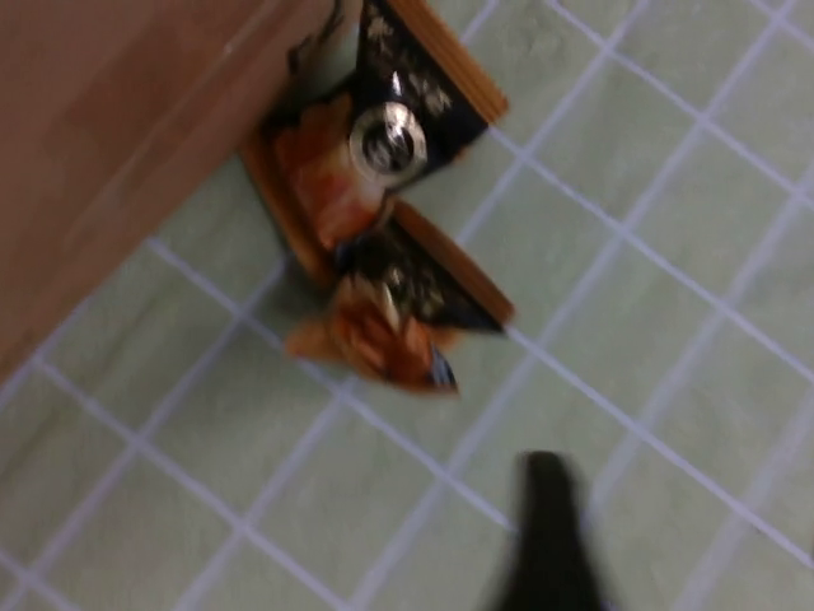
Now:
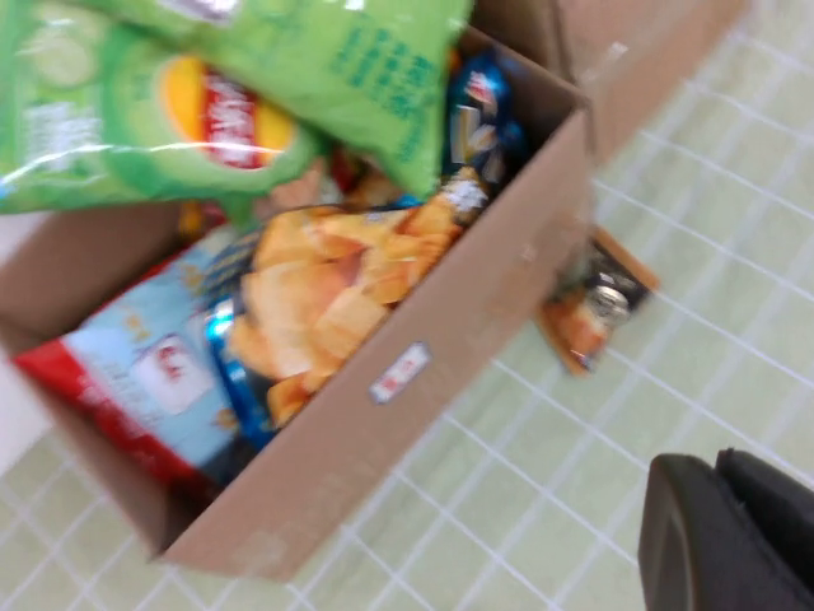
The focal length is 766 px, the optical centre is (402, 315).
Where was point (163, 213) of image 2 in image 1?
out of view
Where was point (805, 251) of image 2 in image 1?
[741, 65]
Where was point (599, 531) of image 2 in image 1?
[349, 598]
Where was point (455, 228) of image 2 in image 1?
out of view
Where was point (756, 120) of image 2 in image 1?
out of view
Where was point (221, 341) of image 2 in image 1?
out of view
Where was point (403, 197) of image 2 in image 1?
out of view
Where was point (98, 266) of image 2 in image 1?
out of view
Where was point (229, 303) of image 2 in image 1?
out of view
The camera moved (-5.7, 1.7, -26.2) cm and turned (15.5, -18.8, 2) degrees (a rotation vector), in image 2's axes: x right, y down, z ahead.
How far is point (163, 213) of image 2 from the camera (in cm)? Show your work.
In image 1: out of view, so can't triangulate
Estimated depth ~ 48.9 cm
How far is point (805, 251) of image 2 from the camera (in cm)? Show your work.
In image 1: (741, 65)
Lens distortion: small
Without the rotation = (741, 65) rotated by (-15.5, 18.8, -2) degrees = (1066, 233)
Shift in x = 1066 - 805 = 261 px
Pixels from centre = 1066 - 402 = 664 px
Depth = (focal length * move right - pixels from centre * move ahead) / shift = (766 * (-5.7) - 664 * (-26.2)) / 261 = (-4366.2 - (-17396.8)) / 261 = 13030.6 / 261 = 49.9 cm
